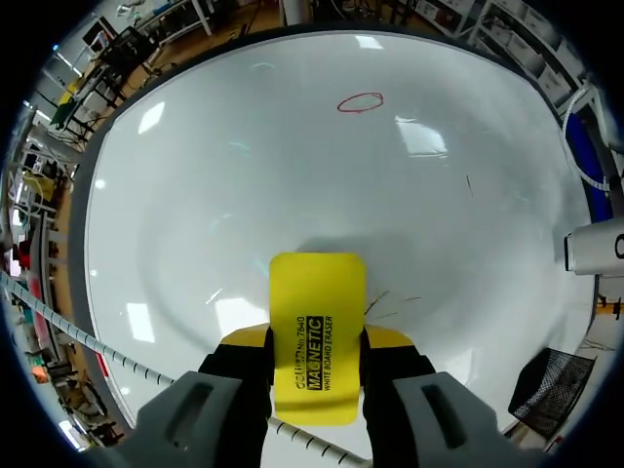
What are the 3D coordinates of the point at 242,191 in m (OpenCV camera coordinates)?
(-0.053, -0.033, 0.136)

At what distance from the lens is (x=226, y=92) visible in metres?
0.153

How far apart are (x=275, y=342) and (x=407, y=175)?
0.134 meters

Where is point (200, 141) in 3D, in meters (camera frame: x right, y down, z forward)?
(-0.102, -0.085, 0.145)

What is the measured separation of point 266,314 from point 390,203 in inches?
4.29

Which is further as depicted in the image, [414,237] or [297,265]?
[414,237]

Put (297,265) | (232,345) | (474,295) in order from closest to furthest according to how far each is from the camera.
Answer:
(232,345), (297,265), (474,295)

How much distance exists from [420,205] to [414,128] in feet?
0.223

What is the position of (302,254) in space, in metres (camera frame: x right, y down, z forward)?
(-0.007, 0.008, 0.096)

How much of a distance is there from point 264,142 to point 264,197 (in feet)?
0.148

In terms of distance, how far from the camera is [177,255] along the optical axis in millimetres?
132

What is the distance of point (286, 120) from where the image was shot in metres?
0.142

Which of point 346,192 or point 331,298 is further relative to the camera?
point 346,192

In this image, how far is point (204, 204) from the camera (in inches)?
5.37

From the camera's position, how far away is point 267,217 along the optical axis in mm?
132

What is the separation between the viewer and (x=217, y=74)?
160 mm

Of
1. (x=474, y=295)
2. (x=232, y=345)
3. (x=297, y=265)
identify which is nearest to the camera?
(x=232, y=345)

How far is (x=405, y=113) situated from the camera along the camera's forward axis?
0.139 metres

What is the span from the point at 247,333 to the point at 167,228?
4.58 inches

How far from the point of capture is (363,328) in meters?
0.093

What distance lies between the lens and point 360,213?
0.129 meters

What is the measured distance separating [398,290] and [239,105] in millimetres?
198

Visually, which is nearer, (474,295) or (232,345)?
(232,345)
